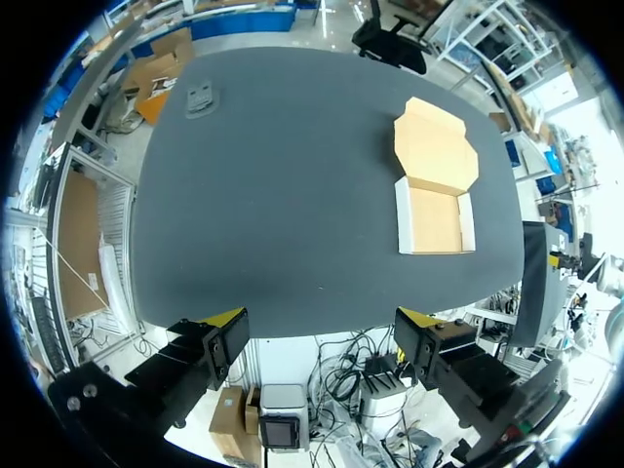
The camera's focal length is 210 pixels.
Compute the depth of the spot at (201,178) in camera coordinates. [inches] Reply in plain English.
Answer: From the viewpoint of this photo, the spot at (201,178) is 12.3 inches away.
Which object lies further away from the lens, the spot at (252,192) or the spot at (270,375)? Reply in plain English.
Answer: Checking the spot at (252,192) against the spot at (270,375), the farther from the camera turns out to be the spot at (270,375).
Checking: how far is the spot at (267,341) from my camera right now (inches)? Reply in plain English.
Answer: As far as I can tell, the spot at (267,341) is 36.8 inches from the camera.
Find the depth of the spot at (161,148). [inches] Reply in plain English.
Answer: The depth at the spot at (161,148) is 11.7 inches.
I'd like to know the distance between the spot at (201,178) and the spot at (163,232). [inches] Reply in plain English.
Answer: Measured in 3D, the distance from the spot at (201,178) to the spot at (163,232) is 4.8 inches.
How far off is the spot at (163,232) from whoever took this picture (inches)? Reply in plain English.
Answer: The spot at (163,232) has a depth from the camera of 11.5 inches.
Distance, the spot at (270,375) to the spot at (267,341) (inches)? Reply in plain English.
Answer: As the crow flies, the spot at (270,375) to the spot at (267,341) is 8.6 inches.
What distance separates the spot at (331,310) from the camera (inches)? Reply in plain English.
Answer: The photo places the spot at (331,310) at a depth of 13.5 inches.
